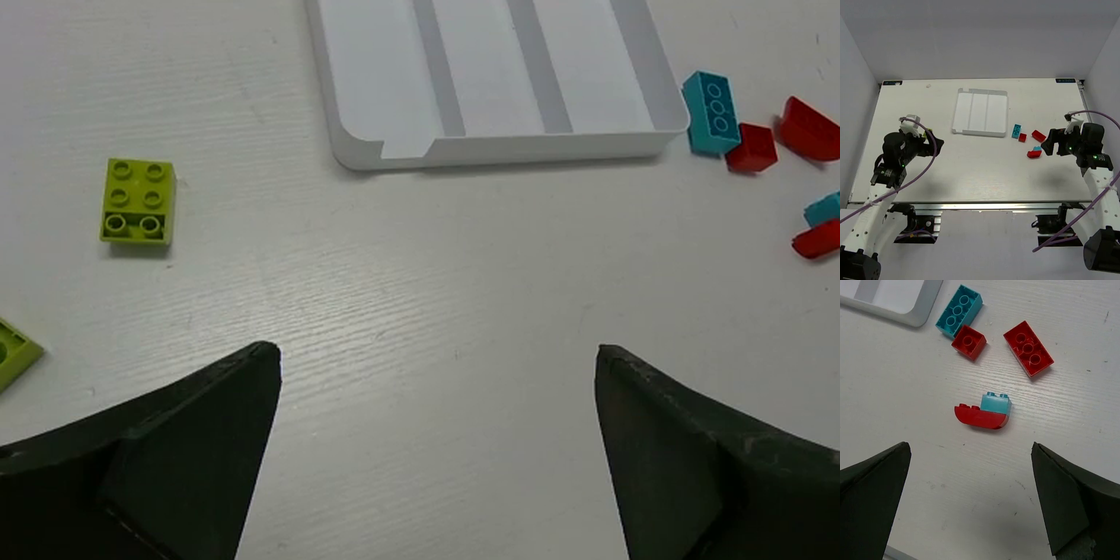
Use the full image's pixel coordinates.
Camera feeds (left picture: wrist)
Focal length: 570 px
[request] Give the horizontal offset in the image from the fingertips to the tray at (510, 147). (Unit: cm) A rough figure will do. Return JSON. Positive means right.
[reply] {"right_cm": 4}
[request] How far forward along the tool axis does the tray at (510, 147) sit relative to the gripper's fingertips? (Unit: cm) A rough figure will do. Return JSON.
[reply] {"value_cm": 24}
